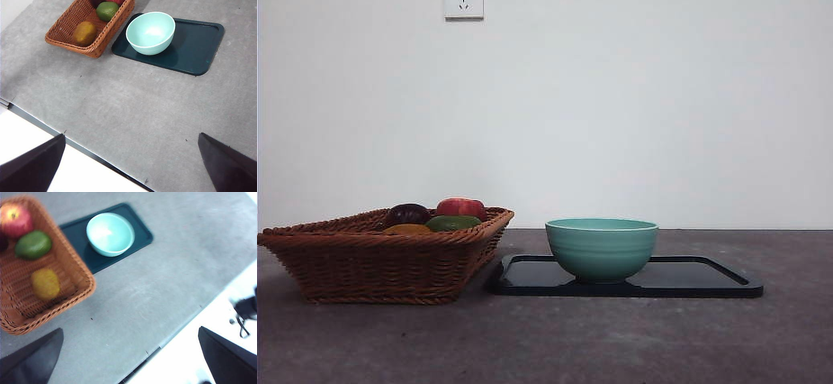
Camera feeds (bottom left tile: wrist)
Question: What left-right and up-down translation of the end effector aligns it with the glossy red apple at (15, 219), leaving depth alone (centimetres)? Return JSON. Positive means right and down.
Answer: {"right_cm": -24.9, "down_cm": -7.2}

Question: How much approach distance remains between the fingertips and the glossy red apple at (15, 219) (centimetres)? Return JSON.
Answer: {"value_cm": 31.2}

